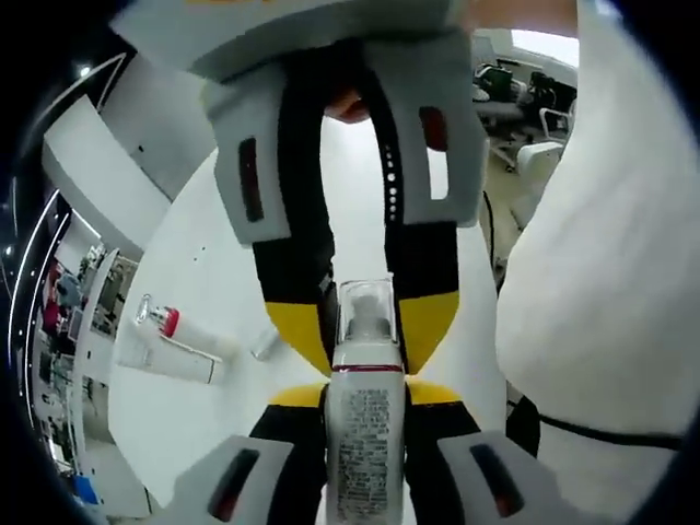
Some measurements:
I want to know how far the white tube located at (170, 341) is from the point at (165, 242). Around 25.4 inches, point to point.
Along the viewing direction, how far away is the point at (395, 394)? 3.2 inches, roughly.
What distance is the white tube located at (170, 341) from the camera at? Roughly 8.6 inches from the viewpoint.
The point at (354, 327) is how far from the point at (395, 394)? Roughly 1.4 inches in a straight line.
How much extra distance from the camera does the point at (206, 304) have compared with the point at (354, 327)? It's 11.1 inches farther away.
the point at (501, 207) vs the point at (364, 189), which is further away The point at (501, 207) lies farther out.
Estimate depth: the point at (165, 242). Roughly 24.2 inches from the viewpoint.
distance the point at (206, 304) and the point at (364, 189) Looks like 15.0 inches.
